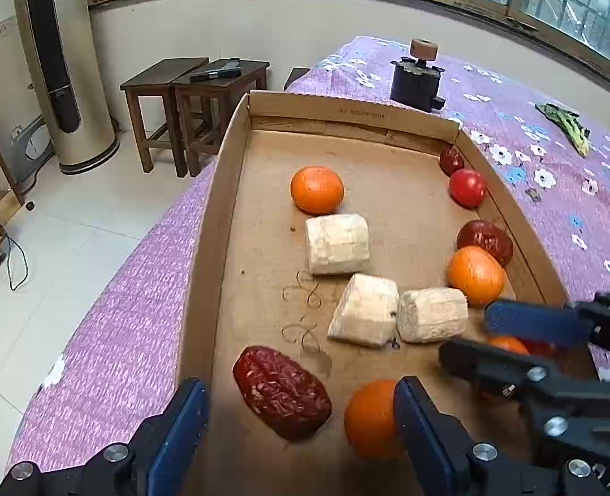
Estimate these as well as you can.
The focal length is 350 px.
Between the spot at (291, 28) and the spot at (126, 179), the one that lies farther from the camera is the spot at (126, 179).
Between the spot at (57, 83) and the spot at (354, 48), the one that lies farther from the camera is the spot at (57, 83).
Between the spot at (150, 328) and the spot at (531, 82), the one that lies farther from the camera is the spot at (531, 82).
The spot at (249, 466) is at a depth of 12.2 cm.
From the spot at (249, 466) to the spot at (354, 48) it is 66.4 cm.
The Euclidean distance from the spot at (291, 28) to the spot at (57, 83) measures 109.9 cm.
